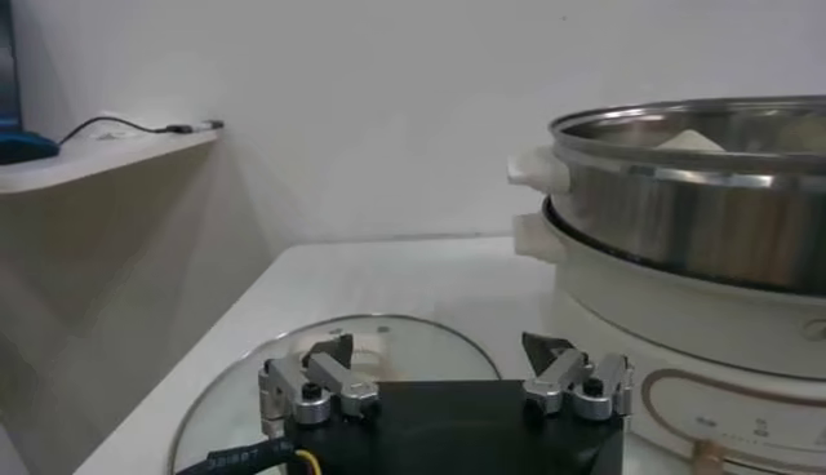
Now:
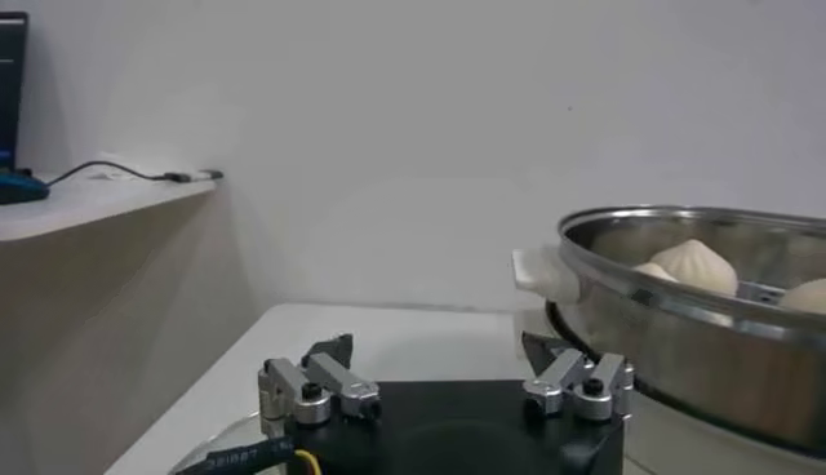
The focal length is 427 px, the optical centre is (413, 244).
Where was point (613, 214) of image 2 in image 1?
[605, 115]
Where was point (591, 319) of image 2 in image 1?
[583, 204]
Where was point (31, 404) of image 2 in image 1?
[79, 361]
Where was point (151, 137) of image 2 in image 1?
[148, 92]
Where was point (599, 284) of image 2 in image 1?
[590, 169]
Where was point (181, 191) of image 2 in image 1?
[184, 142]
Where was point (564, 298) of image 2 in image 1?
[556, 188]
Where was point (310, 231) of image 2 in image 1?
[315, 172]
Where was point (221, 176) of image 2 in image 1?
[222, 125]
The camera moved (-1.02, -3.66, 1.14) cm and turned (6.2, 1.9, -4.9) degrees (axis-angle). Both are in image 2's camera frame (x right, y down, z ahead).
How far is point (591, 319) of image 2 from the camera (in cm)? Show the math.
Match in image 1: (583, 204)
Lens distortion: small
With the camera's turn undone = (583, 204) rotated by (-6.2, -1.9, 4.9) degrees = (567, 264)
Disparity in y = 264 - 319 = -55 px
Pixels from centre = 264 - 244 = 20 px
Depth = (focal length * move down - pixels from centre * move ahead) / disparity = (427 * (-3.66) - 20 * 1.14) / (-55) = (-1562.82 - 22.8) / (-55) = -1585.62 / (-55) = 28.8 cm
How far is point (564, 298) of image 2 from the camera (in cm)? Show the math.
Match in image 1: (556, 188)
Lens distortion: small
With the camera's turn undone = (556, 188) rotated by (-6.2, -1.9, 4.9) degrees = (542, 246)
Disparity in y = 246 - 298 = -52 px
Pixels from centre = 246 - 244 = 2 px
Depth = (focal length * move down - pixels from centre * move ahead) / disparity = (427 * (-3.66) - 2 * 1.14) / (-52) = (-1562.82 - 2.28) / (-52) = -1565.1 / (-52) = 30.1 cm
